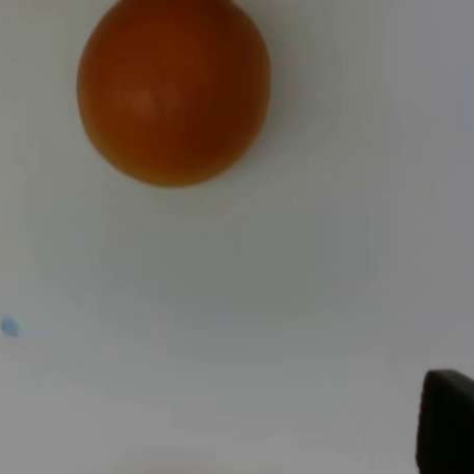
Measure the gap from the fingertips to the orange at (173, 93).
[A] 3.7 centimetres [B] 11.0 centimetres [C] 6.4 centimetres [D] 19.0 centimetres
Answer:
B
